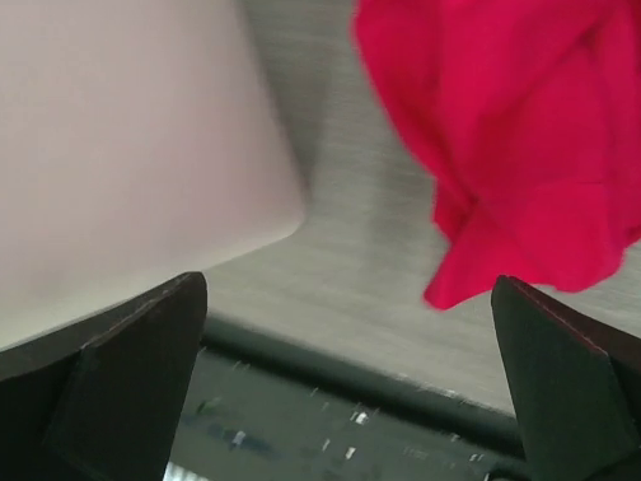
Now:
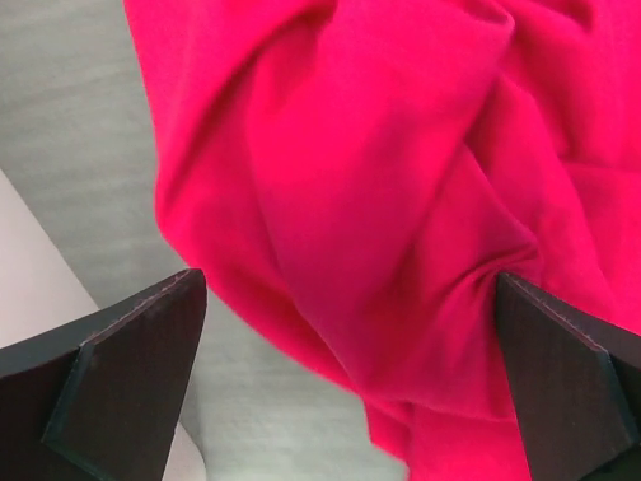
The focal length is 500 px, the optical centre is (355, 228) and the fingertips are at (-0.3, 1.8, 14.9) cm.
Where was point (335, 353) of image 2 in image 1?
[447, 146]
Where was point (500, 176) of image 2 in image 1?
[597, 70]
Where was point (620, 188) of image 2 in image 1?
out of view
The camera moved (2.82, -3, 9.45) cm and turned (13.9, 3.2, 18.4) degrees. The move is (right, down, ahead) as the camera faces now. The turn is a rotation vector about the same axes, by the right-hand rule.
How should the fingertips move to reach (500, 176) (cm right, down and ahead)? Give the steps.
Match in image 1: (597, 70)
Lens distortion: too large to triangulate
Depth by eye ≈ 14.5 cm
Right of the camera = (x − centre x) × depth ÷ focal length = (500 − 355) × 14.5 ÷ 500 = 4.2 cm
Down from the camera = (y − centre y) × depth ÷ focal length = (176 − 228) × 14.5 ÷ 500 = -1.5 cm
From the fingertips = (right, down, depth) − fingertips = (4.2, -1.5, 14.5) − (-0.3, 1.8, 14.9) = (4.5, -3.3, -0.4) cm
Between the fingers? no
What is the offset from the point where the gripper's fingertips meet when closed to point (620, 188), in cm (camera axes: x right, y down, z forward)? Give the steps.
Match in image 1: out of view, so can't triangulate
Depth by eye ≈ 15.1 cm
Right of the camera = (x − centre x) × depth ÷ focal length = (620 − 355) × 15.1 ÷ 500 = 8.0 cm
Down from the camera = (y − centre y) × depth ÷ focal length = (188 − 228) × 15.1 ÷ 500 = -1.2 cm
From the fingertips = (right, down, depth) − fingertips = (8.0, -1.2, 15.1) − (-0.3, 1.8, 14.9) = (8.3, -3.0, 0.2) cm
Between the fingers? no
